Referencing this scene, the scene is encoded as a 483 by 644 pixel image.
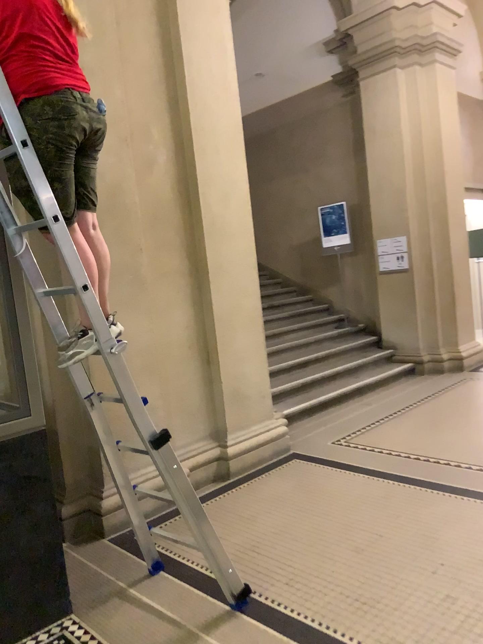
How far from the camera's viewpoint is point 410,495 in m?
3.45

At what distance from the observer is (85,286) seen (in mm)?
2150

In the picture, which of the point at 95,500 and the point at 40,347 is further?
the point at 95,500

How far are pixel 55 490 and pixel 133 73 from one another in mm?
2829

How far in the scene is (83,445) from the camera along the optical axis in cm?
348

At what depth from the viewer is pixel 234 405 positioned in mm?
4332

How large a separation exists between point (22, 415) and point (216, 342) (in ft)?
6.23

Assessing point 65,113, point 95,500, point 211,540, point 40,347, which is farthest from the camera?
point 95,500

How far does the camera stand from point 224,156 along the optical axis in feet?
13.7

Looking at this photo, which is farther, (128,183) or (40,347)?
(128,183)

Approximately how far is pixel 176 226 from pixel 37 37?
2130 millimetres

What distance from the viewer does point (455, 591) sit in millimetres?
2428

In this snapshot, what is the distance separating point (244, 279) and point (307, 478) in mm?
1624

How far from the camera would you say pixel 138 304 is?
146 inches

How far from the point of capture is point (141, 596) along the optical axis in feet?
8.73

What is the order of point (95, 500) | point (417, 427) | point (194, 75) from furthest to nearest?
point (417, 427) → point (194, 75) → point (95, 500)

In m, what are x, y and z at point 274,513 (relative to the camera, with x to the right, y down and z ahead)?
(0.20, 1.24, 3.42)

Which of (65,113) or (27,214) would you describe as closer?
(65,113)

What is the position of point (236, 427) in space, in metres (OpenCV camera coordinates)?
(-0.05, 0.87, 4.34)

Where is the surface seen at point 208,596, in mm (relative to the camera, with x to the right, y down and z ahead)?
(-164, 1342, 2602)

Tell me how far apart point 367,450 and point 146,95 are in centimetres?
322

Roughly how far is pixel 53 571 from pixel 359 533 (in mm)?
1648

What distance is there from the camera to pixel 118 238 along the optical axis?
3.62 metres
